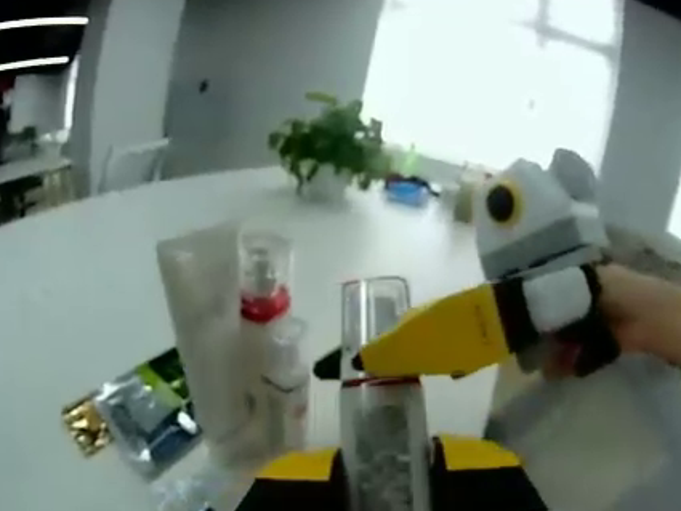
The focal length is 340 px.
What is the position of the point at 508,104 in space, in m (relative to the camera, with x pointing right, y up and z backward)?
(1.115, 1.066, -1.974)

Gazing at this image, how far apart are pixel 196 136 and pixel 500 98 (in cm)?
282.7

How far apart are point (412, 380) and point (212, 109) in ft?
11.504

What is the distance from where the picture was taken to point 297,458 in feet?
0.297

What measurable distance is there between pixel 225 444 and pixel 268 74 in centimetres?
305.0

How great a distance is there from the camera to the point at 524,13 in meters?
1.703

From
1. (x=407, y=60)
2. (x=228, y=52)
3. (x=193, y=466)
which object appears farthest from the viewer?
(x=228, y=52)

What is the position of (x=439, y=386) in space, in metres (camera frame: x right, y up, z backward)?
(0.108, -0.146, -0.347)

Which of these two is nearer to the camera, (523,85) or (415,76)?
(523,85)

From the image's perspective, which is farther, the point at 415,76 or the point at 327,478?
the point at 415,76

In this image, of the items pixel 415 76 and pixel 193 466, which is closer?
pixel 193 466

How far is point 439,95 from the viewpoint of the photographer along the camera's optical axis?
216.9 centimetres

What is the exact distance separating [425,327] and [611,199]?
249.1 centimetres

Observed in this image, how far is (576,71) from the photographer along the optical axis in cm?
166.7

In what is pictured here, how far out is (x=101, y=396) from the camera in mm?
257

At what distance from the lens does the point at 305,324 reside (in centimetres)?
22.4

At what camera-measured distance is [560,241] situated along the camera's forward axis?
0.154m

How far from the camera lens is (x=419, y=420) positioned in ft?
0.307

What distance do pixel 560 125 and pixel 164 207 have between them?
7.595 feet

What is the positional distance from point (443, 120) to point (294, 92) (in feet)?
4.112

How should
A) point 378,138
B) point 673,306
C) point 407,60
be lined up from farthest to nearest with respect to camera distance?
1. point 407,60
2. point 378,138
3. point 673,306

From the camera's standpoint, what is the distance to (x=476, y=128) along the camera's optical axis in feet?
6.965

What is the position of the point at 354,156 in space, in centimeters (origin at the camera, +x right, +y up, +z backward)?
(3.8, 29.8, -99.1)
